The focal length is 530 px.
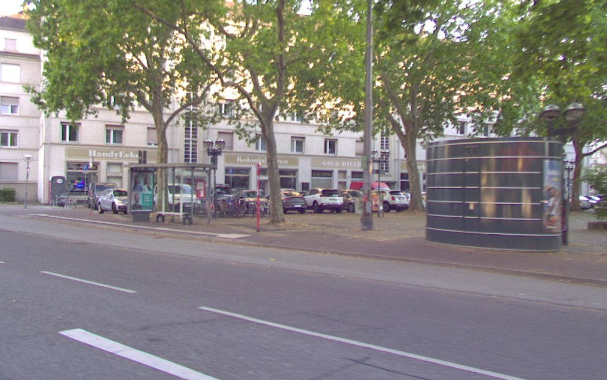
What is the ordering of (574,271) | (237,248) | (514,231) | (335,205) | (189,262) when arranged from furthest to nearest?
(335,205), (237,248), (514,231), (189,262), (574,271)

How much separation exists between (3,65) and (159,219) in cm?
3448

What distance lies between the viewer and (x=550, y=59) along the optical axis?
1900 centimetres

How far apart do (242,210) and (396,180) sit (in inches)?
1309

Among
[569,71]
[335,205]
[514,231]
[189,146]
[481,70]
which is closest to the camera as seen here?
[514,231]

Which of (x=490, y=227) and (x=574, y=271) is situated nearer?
(x=574, y=271)

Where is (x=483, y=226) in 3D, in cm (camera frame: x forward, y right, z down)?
(1356, 442, 88)

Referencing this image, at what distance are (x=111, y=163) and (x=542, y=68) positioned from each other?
34.2 metres

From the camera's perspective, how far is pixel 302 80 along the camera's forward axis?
112ft

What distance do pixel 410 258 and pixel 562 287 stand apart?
3823mm

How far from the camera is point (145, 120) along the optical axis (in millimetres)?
44396

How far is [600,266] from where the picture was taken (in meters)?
11.6

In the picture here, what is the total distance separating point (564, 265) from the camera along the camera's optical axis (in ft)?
38.7

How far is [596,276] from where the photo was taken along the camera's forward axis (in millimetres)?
10624

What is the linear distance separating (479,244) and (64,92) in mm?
21106

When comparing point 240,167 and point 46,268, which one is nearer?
point 46,268

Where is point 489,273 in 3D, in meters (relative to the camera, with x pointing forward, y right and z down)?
(11.34, 3.81, 1.66)

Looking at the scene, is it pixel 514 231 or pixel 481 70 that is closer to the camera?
pixel 514 231

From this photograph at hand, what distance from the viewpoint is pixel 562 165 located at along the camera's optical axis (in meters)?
13.6

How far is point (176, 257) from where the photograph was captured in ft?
43.1

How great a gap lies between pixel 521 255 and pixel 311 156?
40419mm

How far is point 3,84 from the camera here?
153 ft

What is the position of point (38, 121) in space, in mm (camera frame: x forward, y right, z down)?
(48101, -25214, -6380)
